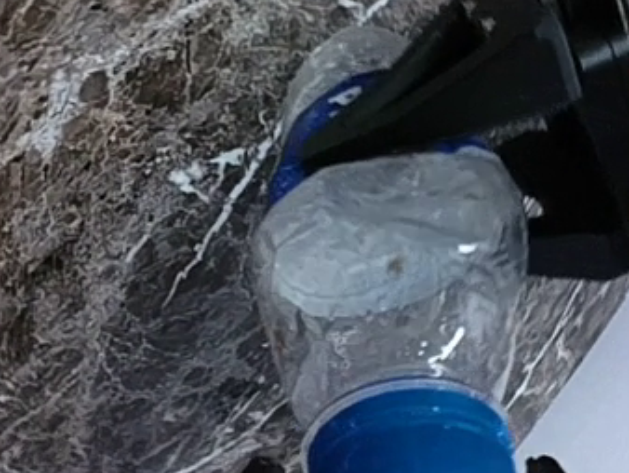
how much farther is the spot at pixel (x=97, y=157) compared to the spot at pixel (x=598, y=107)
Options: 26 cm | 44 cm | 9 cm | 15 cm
15 cm

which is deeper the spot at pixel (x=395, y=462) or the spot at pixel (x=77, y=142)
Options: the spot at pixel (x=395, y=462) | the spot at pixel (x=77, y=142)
the spot at pixel (x=77, y=142)

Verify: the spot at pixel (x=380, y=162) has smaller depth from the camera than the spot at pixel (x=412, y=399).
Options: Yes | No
No

